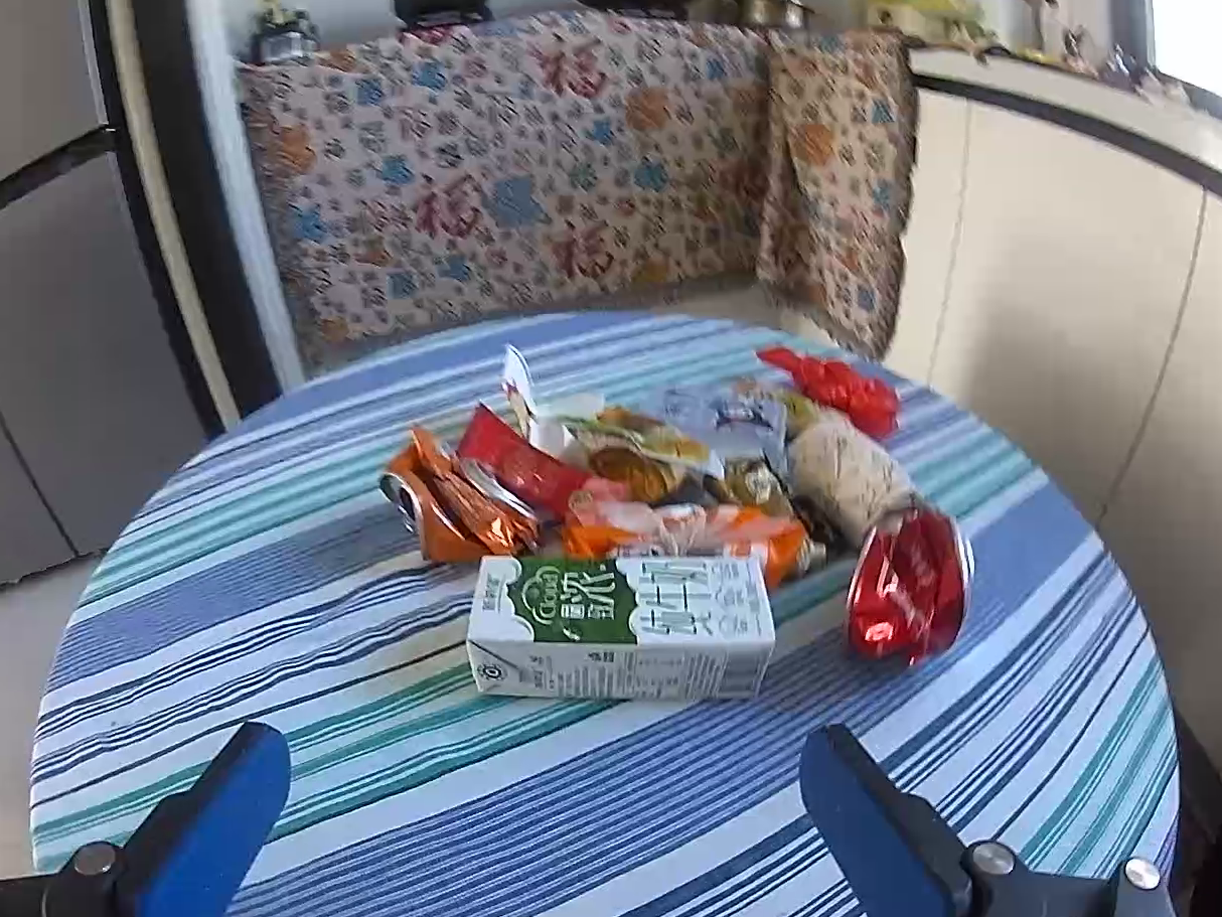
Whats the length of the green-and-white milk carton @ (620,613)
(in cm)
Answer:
I make the green-and-white milk carton @ (620,613) about 11.7 centimetres.
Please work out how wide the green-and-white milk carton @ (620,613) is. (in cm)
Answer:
Approximately 5.7 centimetres.
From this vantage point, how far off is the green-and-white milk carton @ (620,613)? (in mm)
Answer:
About 228 millimetres from the camera.
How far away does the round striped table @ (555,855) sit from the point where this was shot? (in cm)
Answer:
The depth is 20.8 centimetres.
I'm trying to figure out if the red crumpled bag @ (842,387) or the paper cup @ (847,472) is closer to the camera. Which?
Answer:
The nearer one is the paper cup.
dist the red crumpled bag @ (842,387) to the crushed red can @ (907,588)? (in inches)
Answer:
Roughly 7.9 inches in a straight line.
